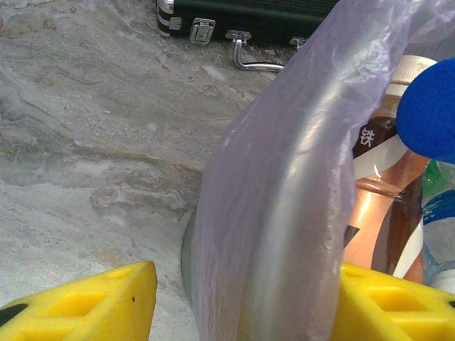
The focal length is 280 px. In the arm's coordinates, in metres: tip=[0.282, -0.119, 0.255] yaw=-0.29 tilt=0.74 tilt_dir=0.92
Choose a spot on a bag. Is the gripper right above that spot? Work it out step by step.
Bag: at (284, 177)
Going straight down, the gripper lands at: (169, 249)
Error right in the picture: about -0.002 m
Error up in the picture: about 0.024 m
Picture right, in the arm's axes = (cos(yaw), sin(yaw)) = (cos(-0.29), sin(-0.29)) = (0.958, -0.286)
Picture up, in the arm's axes = (-sin(yaw), cos(yaw)) = (0.286, 0.958)
Move = error right * picture right + error up * picture up = -0.002 * (0.958, -0.286) + 0.024 * (0.286, 0.958) = (0.005, 0.024) m
Goal = tip + move = (0.282, -0.119) + (0.005, 0.024) = (0.287, -0.095) m
Distance to move = sqrt(0.005^2 + 0.024^2) = 0.025 m
Lined up (within 0.02 m)? 0.025 >= 0.02, so no
